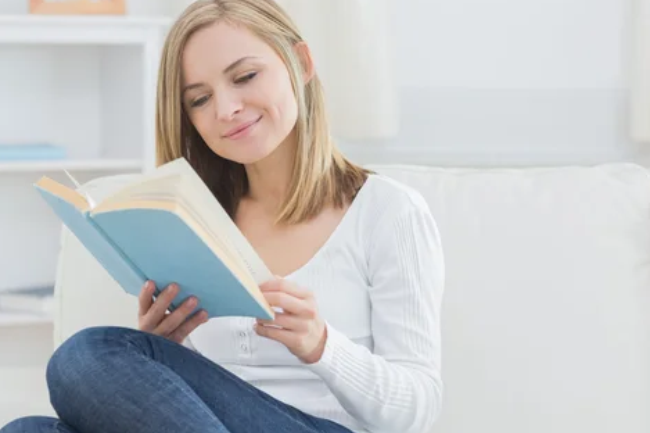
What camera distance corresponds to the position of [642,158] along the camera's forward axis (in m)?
5.55

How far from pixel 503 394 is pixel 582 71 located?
8.87 ft

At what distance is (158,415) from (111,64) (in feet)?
10.1

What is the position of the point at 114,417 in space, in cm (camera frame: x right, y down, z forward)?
(-22, 21, 233)

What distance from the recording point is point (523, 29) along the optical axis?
5565 millimetres

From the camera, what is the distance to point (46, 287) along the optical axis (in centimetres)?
509

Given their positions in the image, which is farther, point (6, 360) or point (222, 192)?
point (6, 360)

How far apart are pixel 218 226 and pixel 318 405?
517 millimetres

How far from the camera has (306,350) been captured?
246 centimetres

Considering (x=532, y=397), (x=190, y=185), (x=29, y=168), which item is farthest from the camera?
(x=29, y=168)

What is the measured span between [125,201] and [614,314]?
1.08 meters

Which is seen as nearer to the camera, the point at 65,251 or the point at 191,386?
the point at 191,386

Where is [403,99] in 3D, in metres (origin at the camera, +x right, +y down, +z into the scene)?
(0.20, -0.29, 5.47)

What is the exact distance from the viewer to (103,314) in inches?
124

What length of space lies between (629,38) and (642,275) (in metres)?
2.52

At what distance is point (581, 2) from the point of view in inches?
220

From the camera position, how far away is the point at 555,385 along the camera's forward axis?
2.99 m

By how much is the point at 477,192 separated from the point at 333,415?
1.87ft

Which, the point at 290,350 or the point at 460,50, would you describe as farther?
the point at 460,50

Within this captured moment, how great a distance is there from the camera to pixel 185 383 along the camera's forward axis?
2.39 metres

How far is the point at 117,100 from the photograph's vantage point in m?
5.24

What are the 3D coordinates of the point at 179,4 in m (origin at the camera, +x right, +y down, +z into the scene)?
(-0.33, -0.48, 5.04)

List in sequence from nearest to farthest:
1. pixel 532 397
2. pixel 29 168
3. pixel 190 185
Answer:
pixel 190 185, pixel 532 397, pixel 29 168
